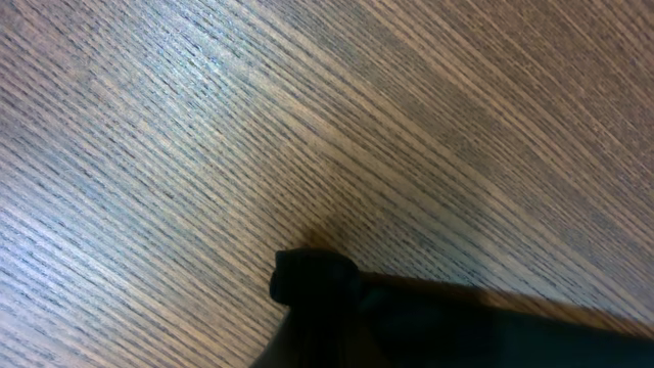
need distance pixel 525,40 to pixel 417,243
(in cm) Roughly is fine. ~7 centimetres
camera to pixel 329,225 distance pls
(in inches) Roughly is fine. ~4 inches
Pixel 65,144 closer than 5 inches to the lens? Yes
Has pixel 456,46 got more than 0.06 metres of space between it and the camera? Yes
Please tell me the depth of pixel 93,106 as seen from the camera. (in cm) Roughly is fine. ~9 centimetres
